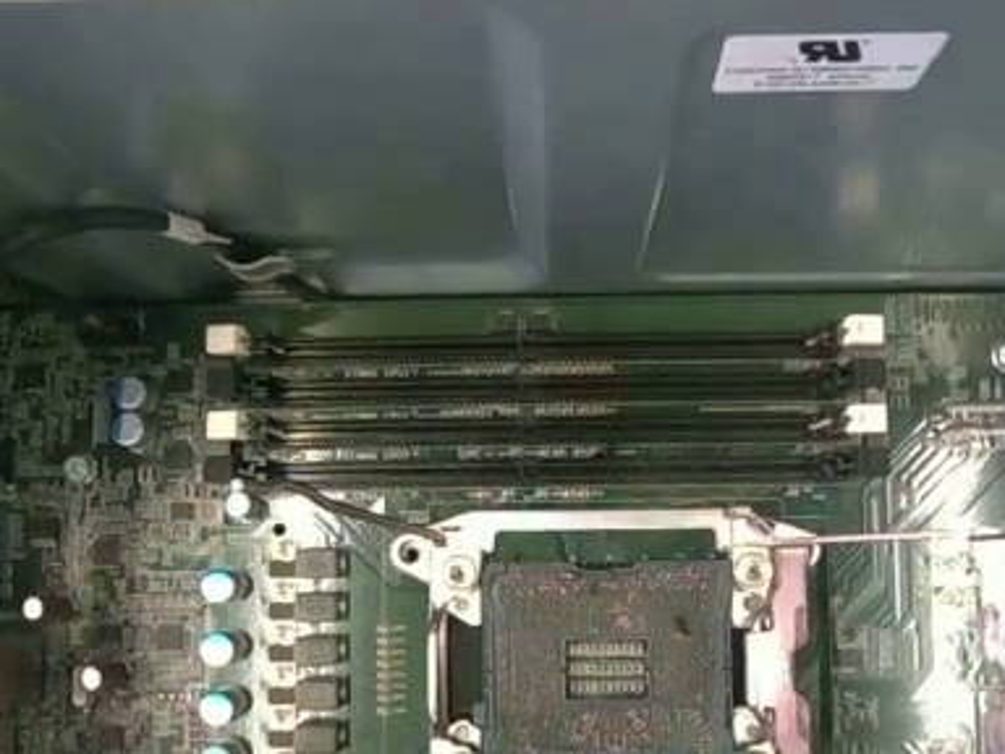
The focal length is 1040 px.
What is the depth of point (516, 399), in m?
0.253
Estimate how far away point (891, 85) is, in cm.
15.3
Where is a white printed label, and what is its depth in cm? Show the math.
Pixel: (820, 61)
Edges: (718, 64), (929, 61)
Apparent span = sqrt((929 - 718)^2 + (64 - 61)^2) = 211 px
Actual span: about 3.0 cm
Depth = focal length * actual span / apparent span = 1040 * 3.0 / 211 = 14.8 cm
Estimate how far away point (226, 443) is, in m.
0.243
